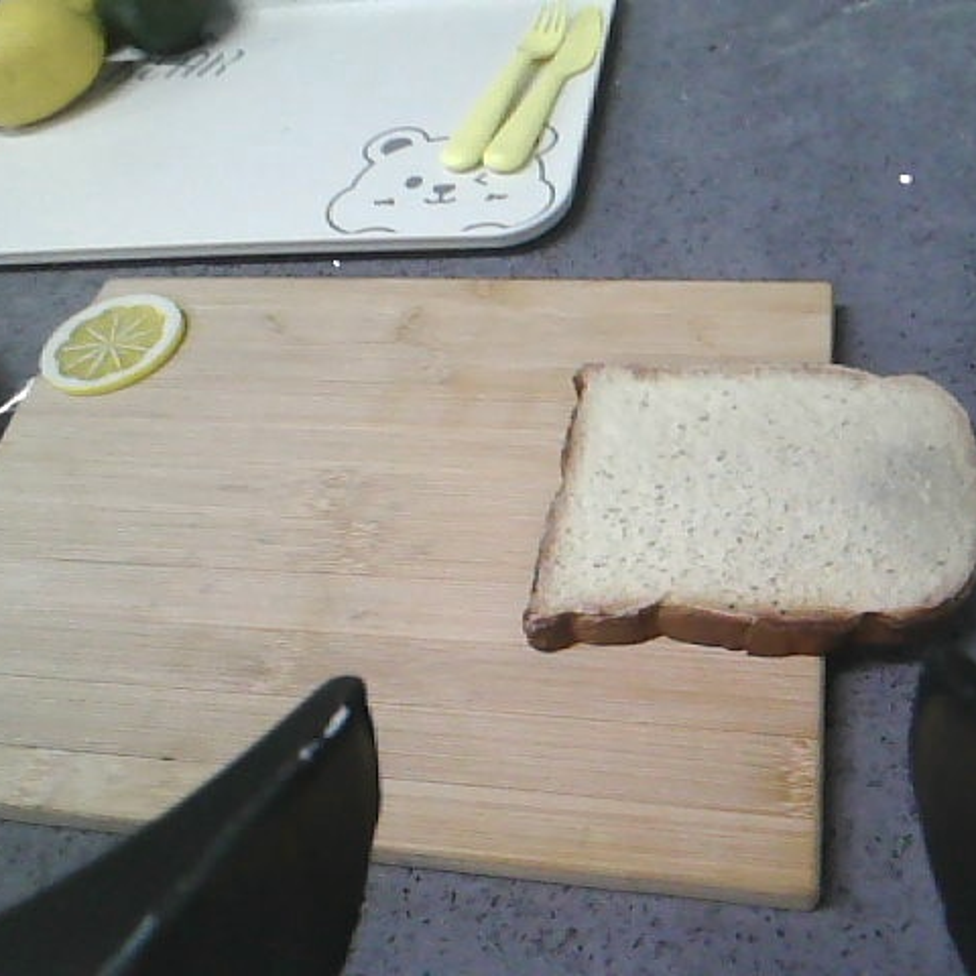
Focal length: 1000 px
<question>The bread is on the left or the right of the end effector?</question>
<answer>right</answer>
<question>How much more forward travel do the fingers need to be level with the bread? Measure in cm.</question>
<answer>~19.1 centimeters</answer>
